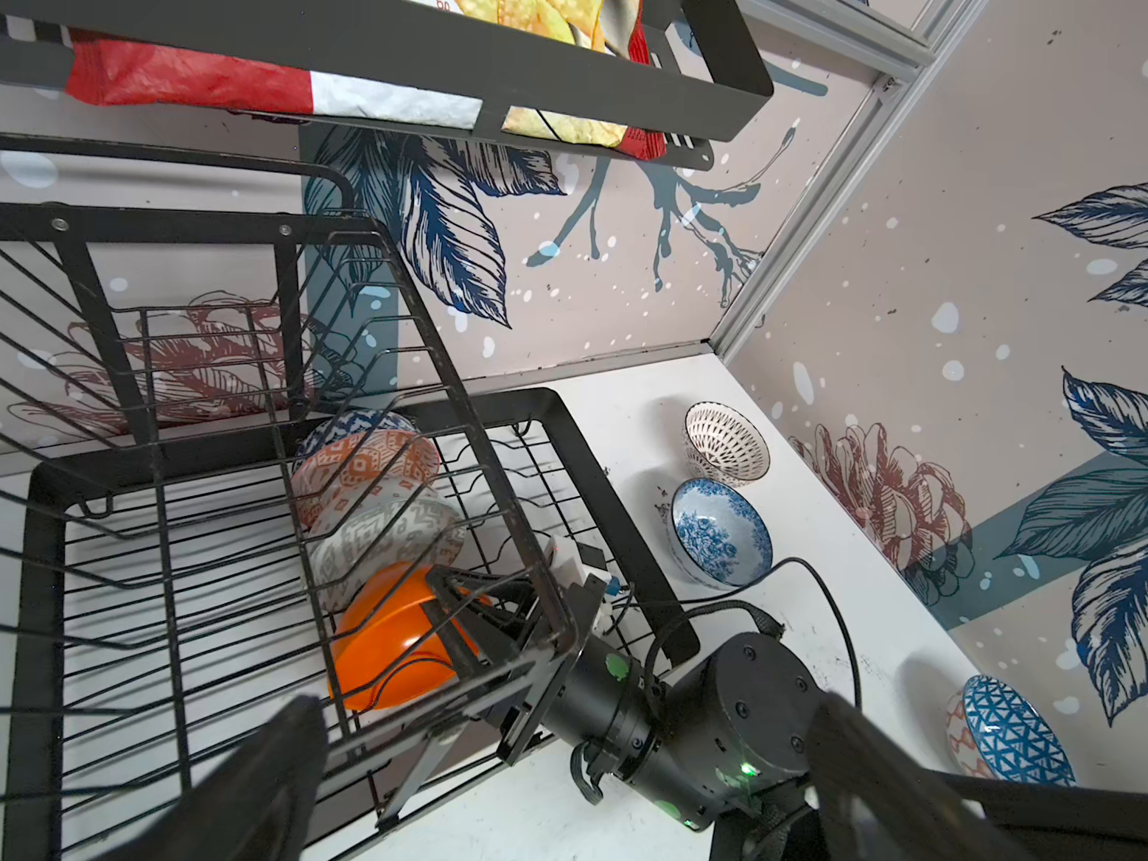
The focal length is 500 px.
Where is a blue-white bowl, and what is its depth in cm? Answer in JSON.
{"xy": [721, 542], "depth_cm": 56.0}
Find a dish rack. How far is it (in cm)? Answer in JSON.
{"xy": [91, 621], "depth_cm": 32.9}
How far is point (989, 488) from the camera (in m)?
0.612
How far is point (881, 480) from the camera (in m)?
0.717
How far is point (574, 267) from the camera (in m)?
0.603
